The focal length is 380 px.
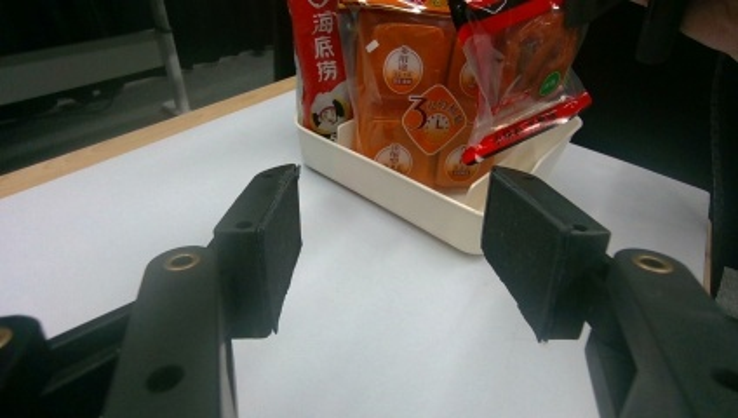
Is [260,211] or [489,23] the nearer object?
[260,211]

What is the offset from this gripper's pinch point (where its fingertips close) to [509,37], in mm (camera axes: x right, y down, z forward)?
(76, -94, 108)

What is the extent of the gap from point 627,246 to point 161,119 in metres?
1.946

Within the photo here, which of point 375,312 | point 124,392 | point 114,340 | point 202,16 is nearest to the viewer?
point 124,392

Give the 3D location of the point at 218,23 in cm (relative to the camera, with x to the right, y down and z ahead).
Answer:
(-89.3, -110.3, 222.8)

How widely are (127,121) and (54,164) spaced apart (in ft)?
5.306

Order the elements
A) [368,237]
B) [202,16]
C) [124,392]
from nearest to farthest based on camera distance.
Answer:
[124,392] → [368,237] → [202,16]

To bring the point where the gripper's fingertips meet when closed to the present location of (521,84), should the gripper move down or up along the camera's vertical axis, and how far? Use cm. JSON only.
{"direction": "up", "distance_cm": 7.4}

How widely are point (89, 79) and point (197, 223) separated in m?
1.591

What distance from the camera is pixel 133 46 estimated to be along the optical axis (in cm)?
152.6

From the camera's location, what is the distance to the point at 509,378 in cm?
23.5

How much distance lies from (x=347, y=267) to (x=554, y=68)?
19.9cm

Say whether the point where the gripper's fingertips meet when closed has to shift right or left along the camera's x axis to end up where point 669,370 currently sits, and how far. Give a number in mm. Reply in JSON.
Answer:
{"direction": "right", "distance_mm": 34}

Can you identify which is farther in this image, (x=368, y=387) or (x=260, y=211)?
(x=368, y=387)

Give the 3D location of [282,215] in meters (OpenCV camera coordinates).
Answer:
(-0.020, 0.001, 0.089)

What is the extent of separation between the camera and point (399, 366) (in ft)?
0.775

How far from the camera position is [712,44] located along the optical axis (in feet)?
0.939

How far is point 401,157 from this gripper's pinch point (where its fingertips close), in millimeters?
237

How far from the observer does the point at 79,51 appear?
1.414 metres

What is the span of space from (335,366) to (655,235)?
32.5 cm

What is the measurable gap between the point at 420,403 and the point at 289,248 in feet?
0.555

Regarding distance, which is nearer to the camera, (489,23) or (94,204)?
(489,23)

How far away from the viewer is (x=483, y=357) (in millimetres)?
245

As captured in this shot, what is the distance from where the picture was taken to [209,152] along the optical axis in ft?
1.330

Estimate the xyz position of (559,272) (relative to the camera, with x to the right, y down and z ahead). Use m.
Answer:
(0.038, 0.013, 0.076)

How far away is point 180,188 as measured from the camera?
0.353m

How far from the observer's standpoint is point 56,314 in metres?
0.244
